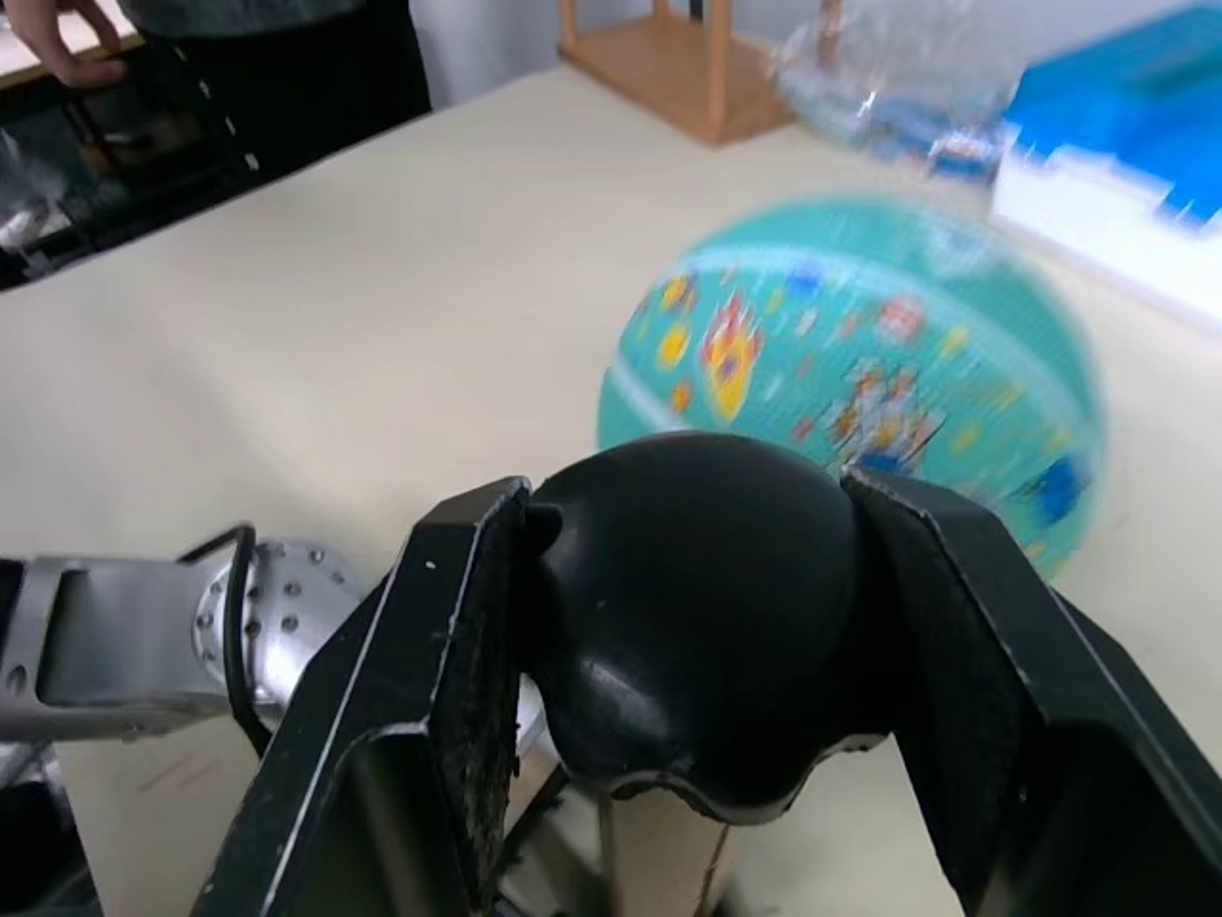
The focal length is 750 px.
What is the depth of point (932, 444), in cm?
21.8
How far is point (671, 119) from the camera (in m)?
0.69
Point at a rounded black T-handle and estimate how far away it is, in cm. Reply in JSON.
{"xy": [697, 635], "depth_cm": 7.4}
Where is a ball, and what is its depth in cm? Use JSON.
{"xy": [881, 335], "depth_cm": 22.3}
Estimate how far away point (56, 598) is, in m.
0.25
